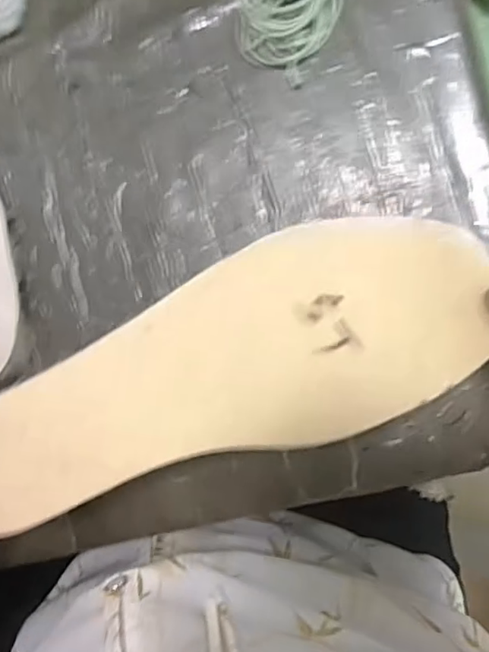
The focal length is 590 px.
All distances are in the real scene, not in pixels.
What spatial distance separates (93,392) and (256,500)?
135 millimetres

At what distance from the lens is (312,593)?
31.8 cm

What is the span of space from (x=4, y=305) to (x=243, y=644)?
0.236 metres

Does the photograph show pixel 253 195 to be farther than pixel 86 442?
Yes

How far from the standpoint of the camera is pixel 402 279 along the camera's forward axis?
0.885 feet

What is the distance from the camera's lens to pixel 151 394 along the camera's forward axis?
277 mm

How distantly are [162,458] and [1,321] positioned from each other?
0.148m

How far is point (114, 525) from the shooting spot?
363 mm

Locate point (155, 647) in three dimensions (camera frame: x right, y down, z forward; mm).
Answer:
(-39, 142, 244)

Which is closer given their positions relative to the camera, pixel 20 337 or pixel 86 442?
pixel 86 442

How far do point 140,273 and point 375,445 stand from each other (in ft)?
0.569

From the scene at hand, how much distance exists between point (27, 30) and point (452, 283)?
0.968 ft

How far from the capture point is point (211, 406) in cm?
28.0

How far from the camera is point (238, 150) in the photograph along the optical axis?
0.360m

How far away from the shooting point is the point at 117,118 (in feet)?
1.206

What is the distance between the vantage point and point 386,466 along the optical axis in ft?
1.143

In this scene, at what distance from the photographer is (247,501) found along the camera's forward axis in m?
0.355

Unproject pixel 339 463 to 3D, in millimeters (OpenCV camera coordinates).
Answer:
(54, 82, 350)

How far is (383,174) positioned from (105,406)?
0.659 feet

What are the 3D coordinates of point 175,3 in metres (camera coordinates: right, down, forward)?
(-0.043, -0.185, 0.364)

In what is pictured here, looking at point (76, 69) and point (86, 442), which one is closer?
point (86, 442)
